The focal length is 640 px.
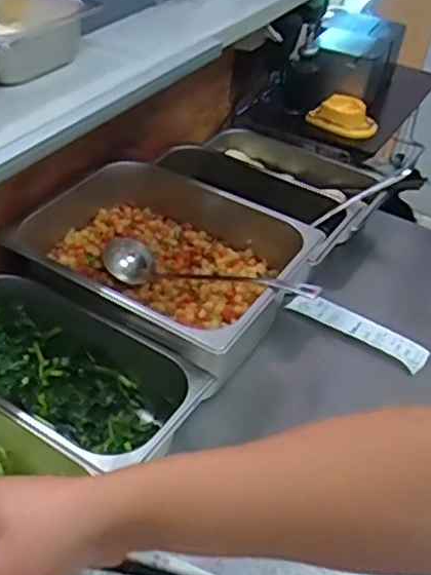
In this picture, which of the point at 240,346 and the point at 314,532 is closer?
the point at 314,532

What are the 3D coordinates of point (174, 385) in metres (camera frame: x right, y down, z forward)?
(-0.045, 0.109, 0.706)

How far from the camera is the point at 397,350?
885mm

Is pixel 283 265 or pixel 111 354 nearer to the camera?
pixel 111 354

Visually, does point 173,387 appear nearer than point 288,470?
No

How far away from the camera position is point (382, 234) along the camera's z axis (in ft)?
3.774

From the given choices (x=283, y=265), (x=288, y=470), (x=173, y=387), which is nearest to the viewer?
(x=288, y=470)

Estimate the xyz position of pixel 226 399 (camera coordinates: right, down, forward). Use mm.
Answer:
(12, 135, 770)

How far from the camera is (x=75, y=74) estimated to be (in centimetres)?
73.6

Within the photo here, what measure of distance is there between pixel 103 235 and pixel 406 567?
619 mm

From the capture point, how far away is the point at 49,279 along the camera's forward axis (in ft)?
2.435

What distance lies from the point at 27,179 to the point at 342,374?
1.518ft

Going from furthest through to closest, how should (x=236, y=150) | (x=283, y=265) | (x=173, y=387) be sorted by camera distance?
(x=236, y=150)
(x=283, y=265)
(x=173, y=387)

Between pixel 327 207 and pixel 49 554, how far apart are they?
0.742m

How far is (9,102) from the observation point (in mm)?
684

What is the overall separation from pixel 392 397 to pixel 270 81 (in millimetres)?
586

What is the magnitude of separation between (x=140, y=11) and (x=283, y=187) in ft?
1.086

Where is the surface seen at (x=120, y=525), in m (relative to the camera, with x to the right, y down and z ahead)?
(-0.053, 0.132, 0.350)

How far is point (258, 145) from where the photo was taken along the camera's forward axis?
1157mm

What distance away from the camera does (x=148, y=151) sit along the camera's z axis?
981 millimetres

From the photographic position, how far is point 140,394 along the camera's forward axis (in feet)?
2.451

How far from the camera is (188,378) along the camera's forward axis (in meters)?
0.681
